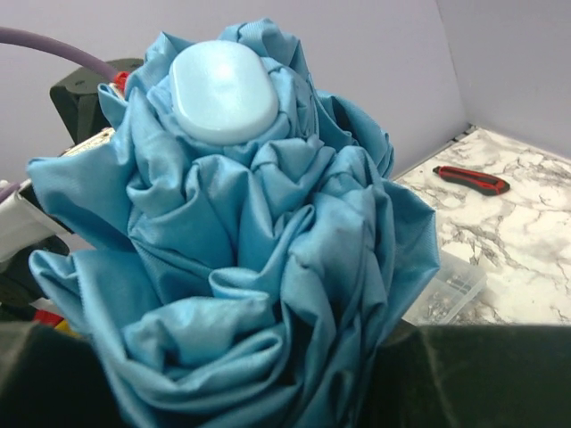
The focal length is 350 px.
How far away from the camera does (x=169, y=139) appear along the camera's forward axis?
0.251 ft

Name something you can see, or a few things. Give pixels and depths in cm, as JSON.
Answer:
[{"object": "pale oblong cap", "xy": [223, 89], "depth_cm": 8.1}]

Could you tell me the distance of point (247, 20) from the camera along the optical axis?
2.099 feet

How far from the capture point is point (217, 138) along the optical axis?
76mm

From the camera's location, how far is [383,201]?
8.1 centimetres

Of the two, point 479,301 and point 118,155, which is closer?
point 118,155

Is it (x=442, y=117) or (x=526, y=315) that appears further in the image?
(x=442, y=117)

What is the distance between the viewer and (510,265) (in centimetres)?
53.3

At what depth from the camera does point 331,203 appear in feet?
0.241

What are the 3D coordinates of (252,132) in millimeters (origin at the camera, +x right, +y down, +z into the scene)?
(-8, -18, 78)

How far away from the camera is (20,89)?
1.917ft

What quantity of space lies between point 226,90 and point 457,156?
31.44 inches

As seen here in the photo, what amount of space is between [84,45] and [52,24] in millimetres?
49

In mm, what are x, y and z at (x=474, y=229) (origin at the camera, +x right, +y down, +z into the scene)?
(328, 24, 612)

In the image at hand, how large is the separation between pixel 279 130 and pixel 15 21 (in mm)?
692

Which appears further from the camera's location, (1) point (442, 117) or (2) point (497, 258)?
(1) point (442, 117)

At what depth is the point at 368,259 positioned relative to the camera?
0.232 feet

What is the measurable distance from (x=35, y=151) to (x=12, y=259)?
32.5cm
